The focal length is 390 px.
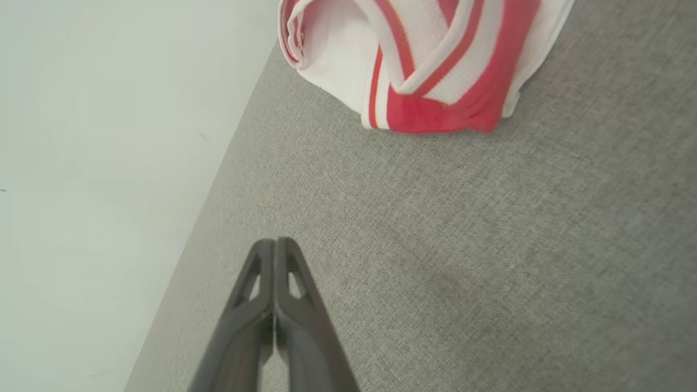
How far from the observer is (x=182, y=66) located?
485 mm

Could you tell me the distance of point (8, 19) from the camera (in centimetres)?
39.1

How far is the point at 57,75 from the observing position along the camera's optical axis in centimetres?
42.9

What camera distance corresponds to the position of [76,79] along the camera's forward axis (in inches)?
17.29

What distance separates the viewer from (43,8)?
40.2 cm

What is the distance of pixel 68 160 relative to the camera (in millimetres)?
464

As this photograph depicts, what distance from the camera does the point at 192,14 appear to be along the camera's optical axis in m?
0.467

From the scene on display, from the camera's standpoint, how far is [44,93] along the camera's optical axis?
0.429 metres

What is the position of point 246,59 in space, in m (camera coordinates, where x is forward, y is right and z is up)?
(0.513, -0.135, 0.178)

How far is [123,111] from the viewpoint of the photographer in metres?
0.474

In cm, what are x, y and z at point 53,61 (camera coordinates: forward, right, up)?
(42.3, -34.6, 16.2)

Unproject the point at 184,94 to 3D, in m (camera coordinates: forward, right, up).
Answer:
(0.498, -0.216, 0.134)
